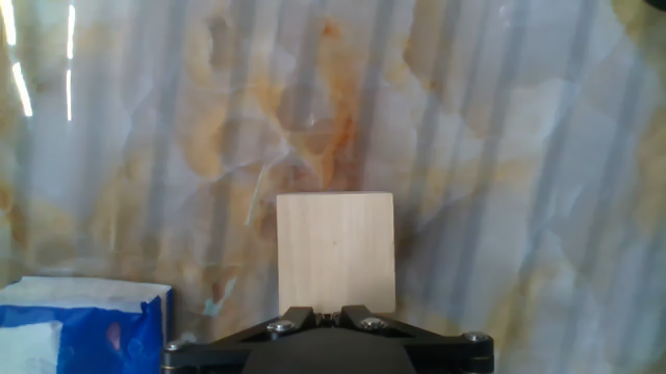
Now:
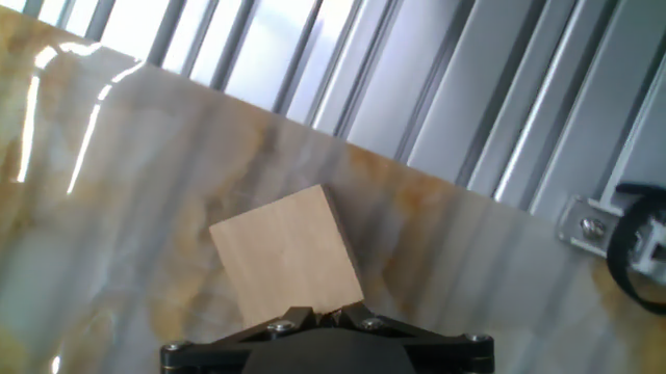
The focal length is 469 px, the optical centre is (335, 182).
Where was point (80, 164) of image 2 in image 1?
[72, 15]
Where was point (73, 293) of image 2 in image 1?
[103, 150]
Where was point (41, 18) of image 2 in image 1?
out of view
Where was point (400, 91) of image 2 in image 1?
out of view
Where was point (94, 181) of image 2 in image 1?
[91, 29]
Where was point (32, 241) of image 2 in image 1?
[48, 107]
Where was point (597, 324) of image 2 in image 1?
[630, 57]
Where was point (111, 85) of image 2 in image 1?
out of view
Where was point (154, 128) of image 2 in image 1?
out of view
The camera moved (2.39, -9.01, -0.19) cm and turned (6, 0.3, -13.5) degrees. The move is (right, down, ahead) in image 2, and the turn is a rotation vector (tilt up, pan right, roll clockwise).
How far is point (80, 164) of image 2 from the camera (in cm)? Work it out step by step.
Same point in image 1: (72, 15)
Lens distortion: small
With the camera's turn undone = (72, 15) rotated by (-6, -0.3, 13.5) degrees = (118, 13)
Disparity in y = 13 − 164 = -151 px
Pixels from centre = 13 − 182 = -169 px
Depth = (focal length × move down − pixels from centre × move ahead) / disparity = (469 × (-9.01) − (-169) × (-0.19)) / (-151) = (-4225.69 − 32.11) / (-151) = -4257.8 / (-151) = 28.2 cm
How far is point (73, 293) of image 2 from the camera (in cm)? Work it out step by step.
Same point in image 1: (103, 150)
Lens distortion: small
With the camera's turn undone = (103, 150) rotated by (-6, -0.3, 13.5) degrees = (110, 145)
Disparity in y = 145 − 293 = -148 px
Pixels from centre = 145 − 182 = -37 px
Depth = (focal length × move down − pixels from centre × move ahead) / disparity = (469 × (-9.01) − (-37) × (-0.19)) / (-148) = (-4225.69 − 7.03) / (-148) = -4232.72 / (-148) = 28.6 cm
